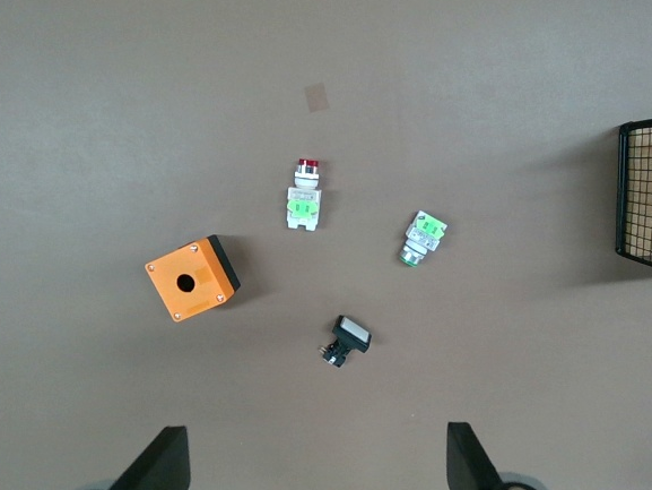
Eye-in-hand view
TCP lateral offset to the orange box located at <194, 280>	17 cm left
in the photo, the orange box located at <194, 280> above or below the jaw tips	above
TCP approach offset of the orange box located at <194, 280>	34 cm
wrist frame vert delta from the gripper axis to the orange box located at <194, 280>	2 cm up
